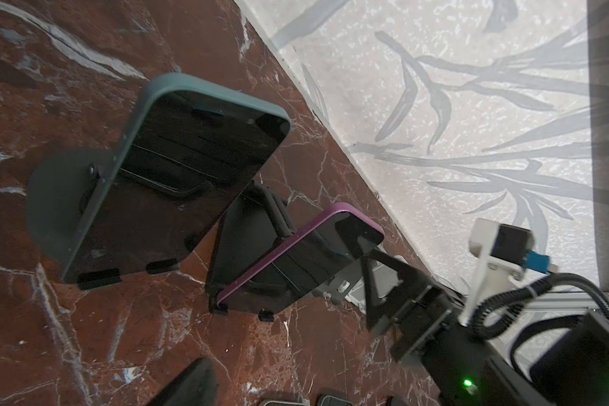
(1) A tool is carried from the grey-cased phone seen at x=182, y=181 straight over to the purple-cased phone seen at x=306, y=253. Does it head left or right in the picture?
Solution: Right
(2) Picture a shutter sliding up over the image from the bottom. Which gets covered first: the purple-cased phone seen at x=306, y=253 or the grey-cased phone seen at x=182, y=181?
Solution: The purple-cased phone
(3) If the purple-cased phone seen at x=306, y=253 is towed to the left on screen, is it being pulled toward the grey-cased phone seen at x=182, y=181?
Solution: Yes
